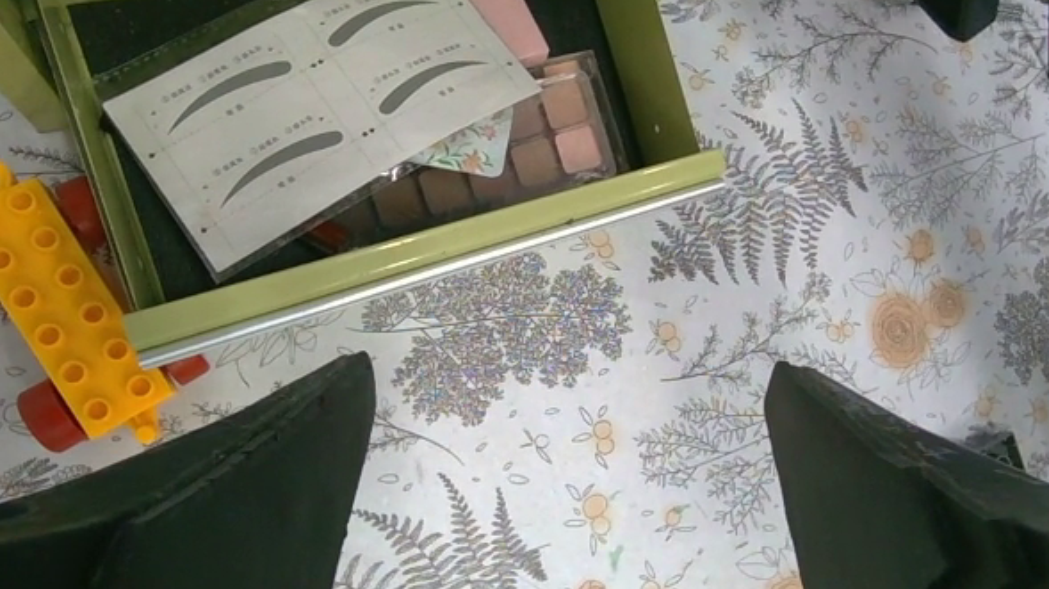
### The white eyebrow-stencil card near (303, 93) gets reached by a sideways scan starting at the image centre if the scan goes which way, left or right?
left

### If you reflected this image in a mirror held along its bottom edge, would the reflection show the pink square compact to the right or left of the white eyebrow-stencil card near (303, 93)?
right

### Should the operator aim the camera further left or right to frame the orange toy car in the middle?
left

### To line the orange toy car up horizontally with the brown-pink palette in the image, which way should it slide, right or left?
right

